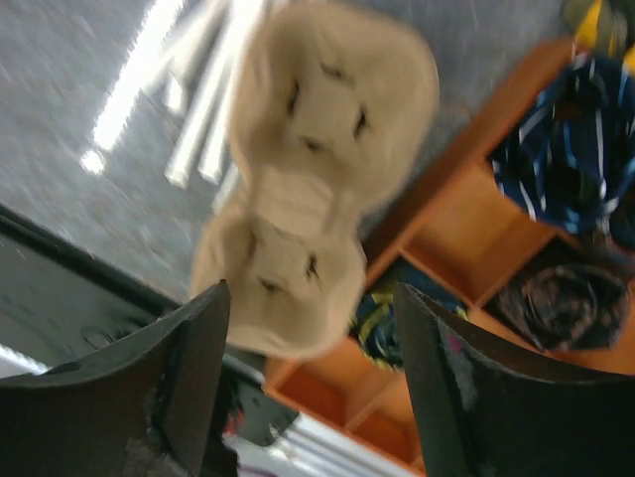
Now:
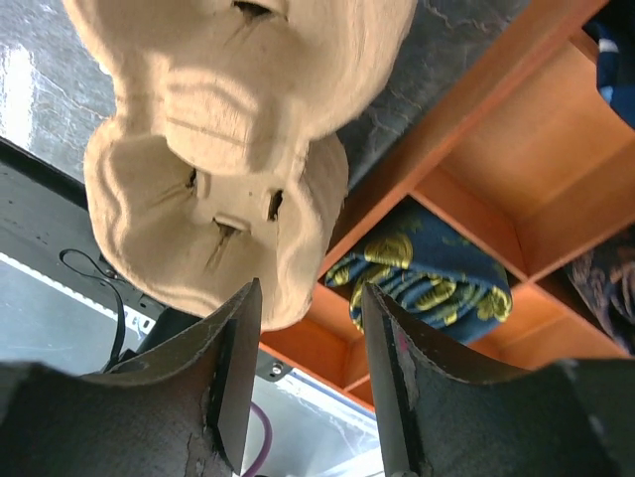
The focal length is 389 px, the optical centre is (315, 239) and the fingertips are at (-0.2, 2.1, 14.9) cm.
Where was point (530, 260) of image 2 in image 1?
[472, 293]
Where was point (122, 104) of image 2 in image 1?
[245, 194]
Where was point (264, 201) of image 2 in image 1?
[303, 263]
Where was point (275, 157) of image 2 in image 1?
[335, 225]
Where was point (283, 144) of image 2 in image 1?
[341, 217]
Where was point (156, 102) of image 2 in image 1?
[262, 195]
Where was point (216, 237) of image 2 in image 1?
[264, 293]
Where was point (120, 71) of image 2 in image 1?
[251, 175]
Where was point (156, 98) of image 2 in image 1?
[263, 192]
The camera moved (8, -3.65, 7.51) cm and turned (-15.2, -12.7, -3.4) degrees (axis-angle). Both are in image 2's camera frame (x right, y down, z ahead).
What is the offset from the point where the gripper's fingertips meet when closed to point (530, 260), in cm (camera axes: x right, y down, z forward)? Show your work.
Match in image 1: (472, 293)
Lens distortion: small
Without the rotation = (472, 293) rotated by (15.2, 12.7, 3.4) degrees = (582, 202)
Disparity in y = 202 − 260 = -58 px
Pixels from centre = 202 − 239 = -37 px
Depth = (focal length × move down − pixels from centre × move ahead) ÷ disparity = (389 × (-3.65) − (-37) × 7.51) ÷ (-58) = (-1419.85 − (-277.87)) ÷ (-58) = -1141.98 ÷ (-58) = 19.7 cm
Right of the camera = (x − centre x) × depth ÷ focal length = (530 − 315) × 19.7 ÷ 389 = 10.9 cm
Down from the camera = (y − centre y) × depth ÷ focal length = (260 − 239) × 19.7 ÷ 389 = 1.1 cm
From the fingertips = (right, down, depth) − fingertips = (10.9, 1.1, 19.7) − (-0.2, 2.1, 14.9) = (11.1, -1.0, 4.8) cm
If I closed now, would that point be between the fingertips? no
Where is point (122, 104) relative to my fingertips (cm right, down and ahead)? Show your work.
Match in image 1: (245, 194)
Lens distortion: small
Without the rotation = (245, 194) rotated by (15.2, 12.7, 3.4) degrees = (337, 83)
Disparity in x = 337 − 122 = 215 px
Pixels from centre = 337 − 315 = 22 px
Depth = (focal length × move right − pixels from centre × move ahead) ÷ disparity = (389 × 8 − 22 × 7.51) ÷ 215 = (3112 − 165.22) ÷ 215 = 2946.78 ÷ 215 = 13.7 cm
Right of the camera = (x − centre x) × depth ÷ focal length = (122 − 315) × 13.7 ÷ 389 = -6.8 cm
Down from the camera = (y − centre y) × depth ÷ focal length = (104 − 239) × 13.7 ÷ 389 = -4.8 cm
From the fingertips = (right, down, depth) − fingertips = (-6.8, -4.8, 13.7) − (-0.2, 2.1, 14.9) = (-6.6, -6.9, -1.2) cm
If I closed now, would that point be between the fingertips? no
